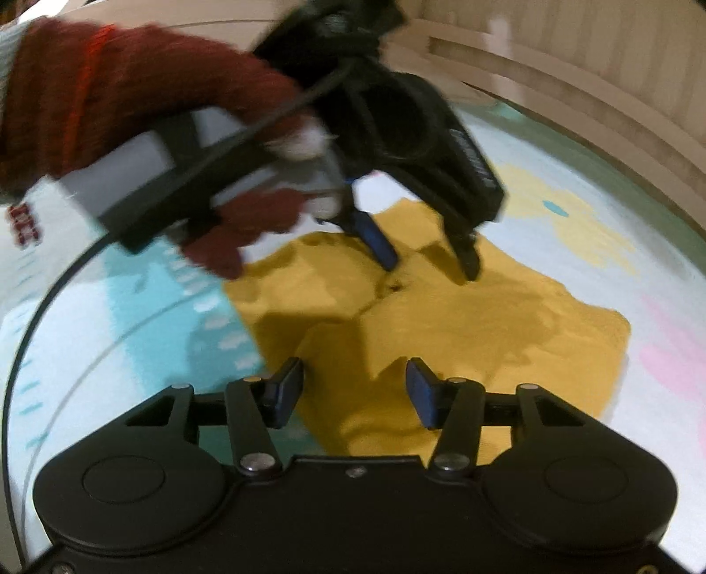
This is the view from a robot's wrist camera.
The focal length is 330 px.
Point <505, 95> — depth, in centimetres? 84.1 centimetres or so.
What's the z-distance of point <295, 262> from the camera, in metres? Close to 0.247 metres.
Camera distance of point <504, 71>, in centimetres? It's about 81.3 centimetres away.
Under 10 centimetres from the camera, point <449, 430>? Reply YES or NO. YES
